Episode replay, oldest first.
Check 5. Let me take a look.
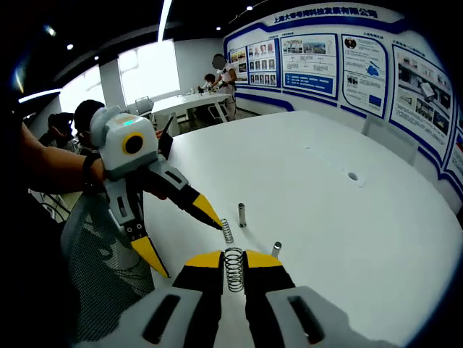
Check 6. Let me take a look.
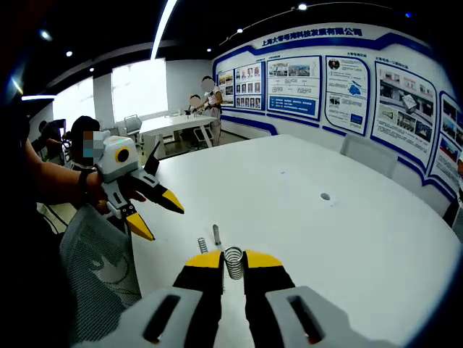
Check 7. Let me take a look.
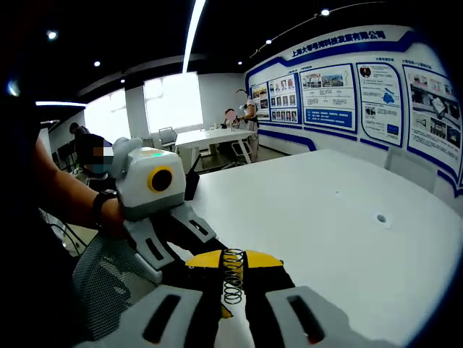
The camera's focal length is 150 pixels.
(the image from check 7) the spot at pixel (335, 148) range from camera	209 cm
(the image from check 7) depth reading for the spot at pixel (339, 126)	188 cm
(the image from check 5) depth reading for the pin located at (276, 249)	20 cm
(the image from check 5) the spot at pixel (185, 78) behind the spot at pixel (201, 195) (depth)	345 cm
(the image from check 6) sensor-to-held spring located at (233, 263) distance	11 cm
